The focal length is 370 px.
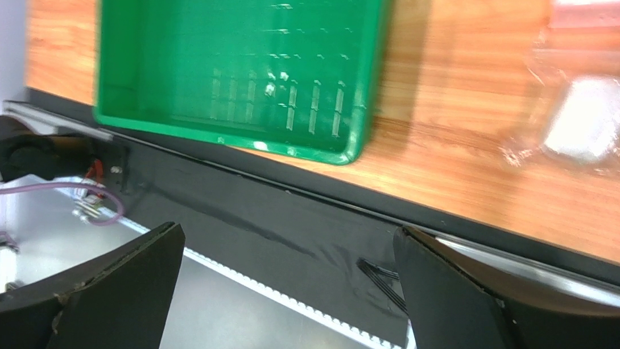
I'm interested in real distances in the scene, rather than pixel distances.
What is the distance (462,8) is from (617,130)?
0.476 feet

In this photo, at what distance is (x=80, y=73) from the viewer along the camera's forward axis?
1.914 ft

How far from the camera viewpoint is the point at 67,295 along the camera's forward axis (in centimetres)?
7.0

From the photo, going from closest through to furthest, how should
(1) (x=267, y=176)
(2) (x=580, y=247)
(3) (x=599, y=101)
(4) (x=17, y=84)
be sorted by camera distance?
1. (3) (x=599, y=101)
2. (2) (x=580, y=247)
3. (1) (x=267, y=176)
4. (4) (x=17, y=84)

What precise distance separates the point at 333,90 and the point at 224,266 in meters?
0.26

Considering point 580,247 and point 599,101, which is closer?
point 599,101

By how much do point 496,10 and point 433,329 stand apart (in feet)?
0.94

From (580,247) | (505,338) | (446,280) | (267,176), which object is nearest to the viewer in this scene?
(505,338)

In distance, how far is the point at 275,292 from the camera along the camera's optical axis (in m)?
0.42

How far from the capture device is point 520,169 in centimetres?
30.3

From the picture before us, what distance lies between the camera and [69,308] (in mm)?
70

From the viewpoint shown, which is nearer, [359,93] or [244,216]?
[359,93]

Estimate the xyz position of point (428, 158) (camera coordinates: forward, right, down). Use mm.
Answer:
(336, 106, -14)

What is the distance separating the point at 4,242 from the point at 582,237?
3.165ft

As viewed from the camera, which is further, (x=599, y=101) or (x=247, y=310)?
(x=247, y=310)

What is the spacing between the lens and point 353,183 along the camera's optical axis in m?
0.37

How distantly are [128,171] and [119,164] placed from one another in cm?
1.8

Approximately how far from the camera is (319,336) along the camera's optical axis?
0.40 metres

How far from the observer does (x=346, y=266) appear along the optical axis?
14.85 inches

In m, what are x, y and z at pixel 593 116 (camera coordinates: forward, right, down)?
(0.263, 0.195, -0.039)

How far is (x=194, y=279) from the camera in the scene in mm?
485

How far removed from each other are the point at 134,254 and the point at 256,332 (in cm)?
38.0

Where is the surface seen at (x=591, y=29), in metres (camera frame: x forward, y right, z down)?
(0.274, 0.200, -0.103)
